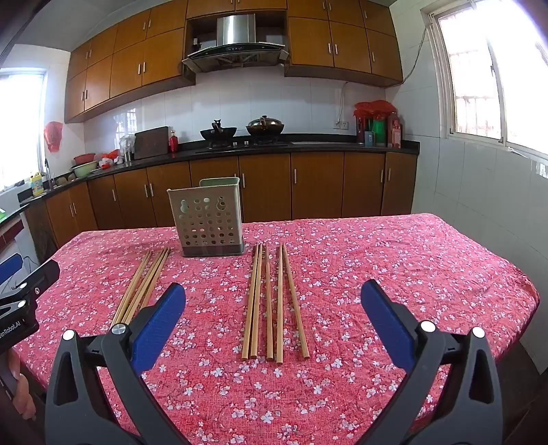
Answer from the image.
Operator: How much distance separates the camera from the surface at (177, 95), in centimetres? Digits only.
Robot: 172.2
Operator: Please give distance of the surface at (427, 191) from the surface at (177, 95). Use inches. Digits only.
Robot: 100.2
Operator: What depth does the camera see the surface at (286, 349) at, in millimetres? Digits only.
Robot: 214
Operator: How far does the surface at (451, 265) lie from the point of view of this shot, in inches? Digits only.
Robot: 12.4
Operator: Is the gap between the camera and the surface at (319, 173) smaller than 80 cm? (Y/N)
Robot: N
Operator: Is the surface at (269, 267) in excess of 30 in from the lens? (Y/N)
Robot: N
